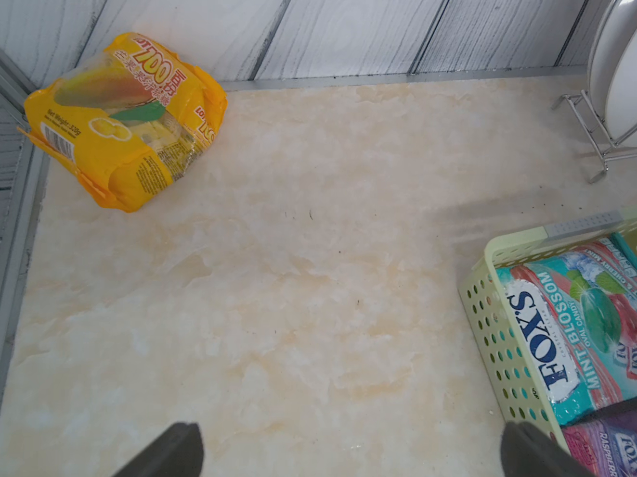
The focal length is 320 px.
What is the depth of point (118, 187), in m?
0.312
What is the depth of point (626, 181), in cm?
42.1
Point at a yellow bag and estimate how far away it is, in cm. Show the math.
Position in the image: (130, 114)
Edge pixels: (71, 172), (178, 58)
Apparent span = √((178 - 71)² + (172 - 58)²) = 156 px
Actual span ≈ 15.3 cm
Depth = focal length · actual span / apparent span = 320 · 15.3 / 156 = 31.4 cm
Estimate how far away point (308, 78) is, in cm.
45.6
